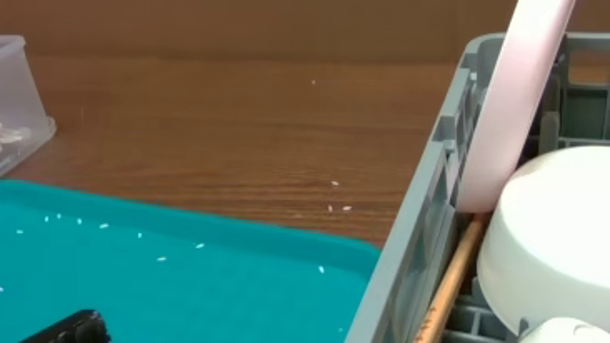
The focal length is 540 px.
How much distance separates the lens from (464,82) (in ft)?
1.10

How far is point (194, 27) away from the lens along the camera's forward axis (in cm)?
73.5

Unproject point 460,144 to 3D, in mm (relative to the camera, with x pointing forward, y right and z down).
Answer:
(323, 96, -17)

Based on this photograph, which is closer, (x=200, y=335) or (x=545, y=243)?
(x=545, y=243)

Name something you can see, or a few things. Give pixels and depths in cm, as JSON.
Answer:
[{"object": "wooden chopstick", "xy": [440, 322], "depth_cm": 23.1}]

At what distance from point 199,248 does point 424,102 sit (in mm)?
270

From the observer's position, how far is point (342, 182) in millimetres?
444

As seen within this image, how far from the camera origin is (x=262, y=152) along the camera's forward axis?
0.51 metres

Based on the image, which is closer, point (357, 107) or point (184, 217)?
point (184, 217)

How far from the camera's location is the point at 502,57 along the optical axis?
0.23 meters

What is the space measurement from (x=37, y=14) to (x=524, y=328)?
854 millimetres

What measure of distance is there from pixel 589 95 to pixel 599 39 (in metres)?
0.05

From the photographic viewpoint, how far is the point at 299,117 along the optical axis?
55.2 cm

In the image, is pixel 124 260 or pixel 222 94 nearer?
pixel 124 260

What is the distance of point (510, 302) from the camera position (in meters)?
0.22

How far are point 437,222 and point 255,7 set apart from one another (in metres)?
0.49

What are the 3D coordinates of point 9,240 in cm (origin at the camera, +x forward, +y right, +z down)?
(44.8, -22.7, 5.3)

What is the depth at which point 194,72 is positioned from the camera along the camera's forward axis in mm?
704
